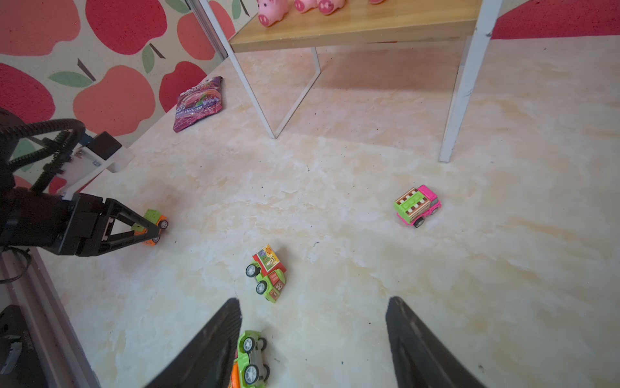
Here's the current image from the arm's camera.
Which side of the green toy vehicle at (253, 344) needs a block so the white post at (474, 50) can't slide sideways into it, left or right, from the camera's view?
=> right
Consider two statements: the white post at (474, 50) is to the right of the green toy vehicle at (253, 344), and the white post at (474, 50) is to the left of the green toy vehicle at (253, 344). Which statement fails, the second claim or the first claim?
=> the second claim
